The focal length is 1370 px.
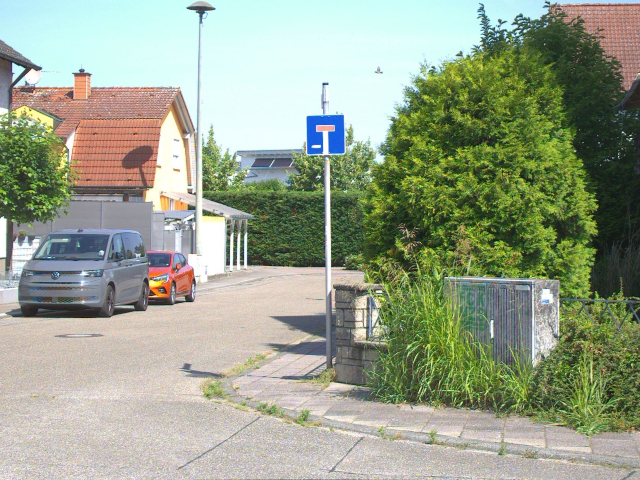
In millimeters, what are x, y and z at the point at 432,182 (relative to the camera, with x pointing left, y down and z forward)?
(-1420, -720, 17293)

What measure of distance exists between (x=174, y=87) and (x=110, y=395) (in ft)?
167

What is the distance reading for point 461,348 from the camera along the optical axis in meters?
12.0

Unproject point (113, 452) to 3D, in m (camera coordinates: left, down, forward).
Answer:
(1.48, 1.51, 9.80)

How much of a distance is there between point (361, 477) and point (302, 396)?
4.58m

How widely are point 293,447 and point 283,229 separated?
218 feet

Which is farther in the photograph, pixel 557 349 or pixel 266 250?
pixel 266 250

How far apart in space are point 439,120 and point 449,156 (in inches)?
25.9

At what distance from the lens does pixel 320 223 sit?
2995 inches

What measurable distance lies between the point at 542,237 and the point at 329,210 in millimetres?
58919

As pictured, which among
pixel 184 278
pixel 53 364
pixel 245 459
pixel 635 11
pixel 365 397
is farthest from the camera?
pixel 635 11

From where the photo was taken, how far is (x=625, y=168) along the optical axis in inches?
895

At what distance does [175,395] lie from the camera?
44.7ft

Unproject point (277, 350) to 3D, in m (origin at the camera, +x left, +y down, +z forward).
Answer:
(0.64, 1.62, 20.29)

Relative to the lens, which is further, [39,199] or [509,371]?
[39,199]

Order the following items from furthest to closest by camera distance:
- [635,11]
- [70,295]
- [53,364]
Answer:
[635,11] → [70,295] → [53,364]

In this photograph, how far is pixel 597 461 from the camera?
30.7ft

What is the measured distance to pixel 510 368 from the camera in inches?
459

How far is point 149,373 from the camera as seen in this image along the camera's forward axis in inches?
640

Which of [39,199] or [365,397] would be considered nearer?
[365,397]

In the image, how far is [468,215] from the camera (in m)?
17.1

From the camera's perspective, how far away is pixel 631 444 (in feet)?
33.0

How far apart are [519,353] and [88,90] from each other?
5269 cm
